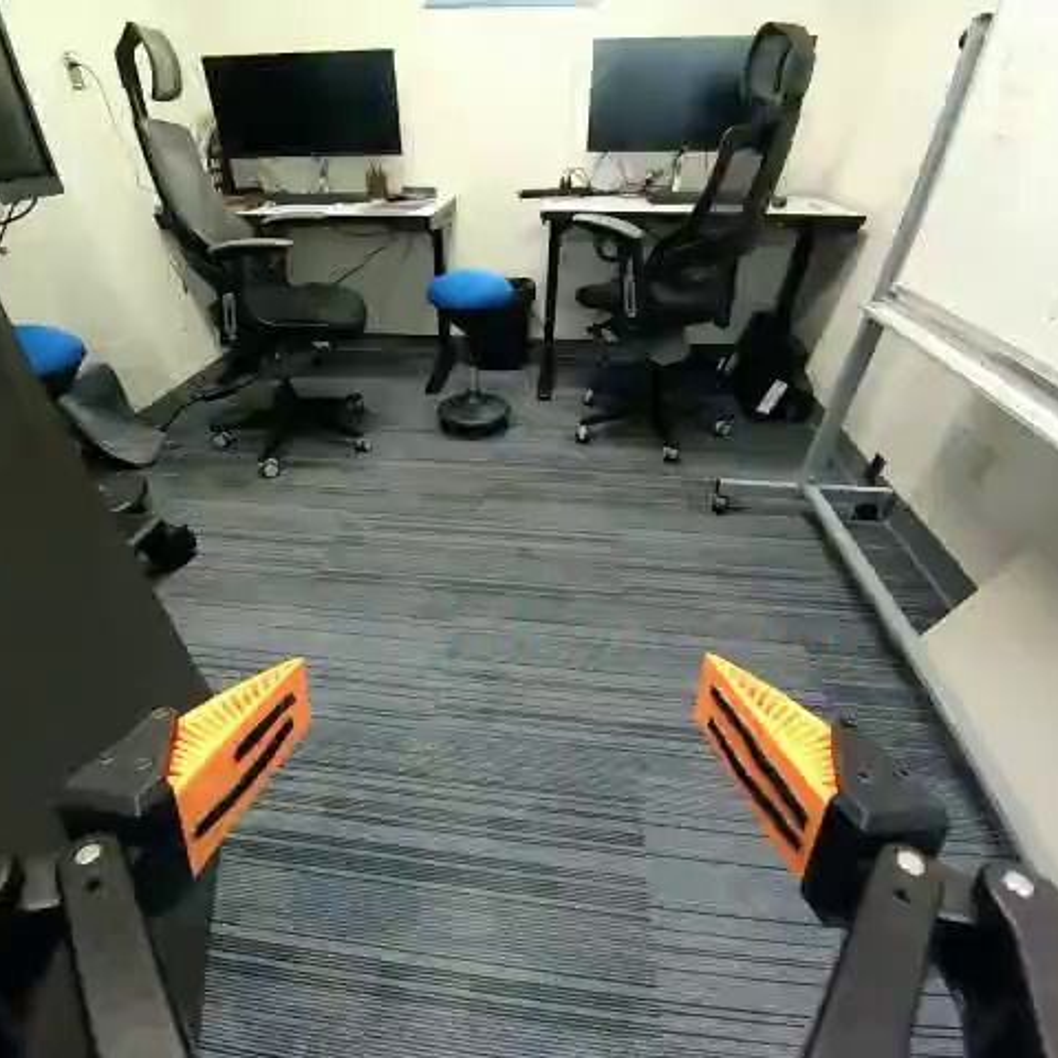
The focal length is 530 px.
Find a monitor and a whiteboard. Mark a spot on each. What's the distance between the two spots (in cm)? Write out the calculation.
Monitor: pixel (309, 104), depth ≈ 219.8 cm
Whiteboard: pixel (1045, 243), depth ≈ 89.2 cm
Difference across the image ≈ 219.9 cm
Depth difference = 219.8 − 89.2 = 130.6 cm
Total distance = √(difference across the image² + depth difference²) = √(219.9² + 130.6²) = 255.8 cm
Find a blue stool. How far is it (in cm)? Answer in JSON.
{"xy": [466, 296], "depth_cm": 186.4}
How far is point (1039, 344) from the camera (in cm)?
89.8
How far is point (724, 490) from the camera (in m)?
1.785
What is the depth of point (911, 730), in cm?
115.0
